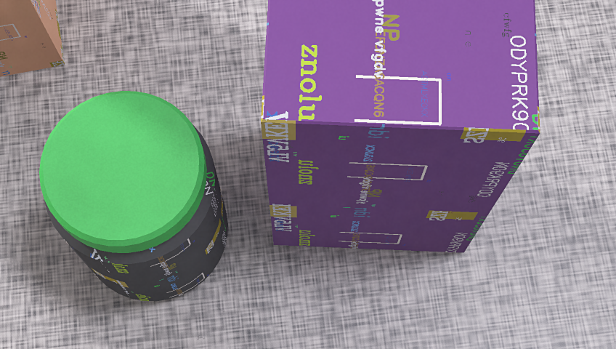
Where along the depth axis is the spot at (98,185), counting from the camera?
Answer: I'd estimate 39.8 centimetres.
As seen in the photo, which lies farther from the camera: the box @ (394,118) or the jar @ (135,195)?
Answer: It's the jar.
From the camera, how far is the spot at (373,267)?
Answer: 49.4 centimetres.
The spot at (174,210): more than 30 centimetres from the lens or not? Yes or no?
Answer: Yes.
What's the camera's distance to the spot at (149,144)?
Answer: The depth is 40.4 centimetres.
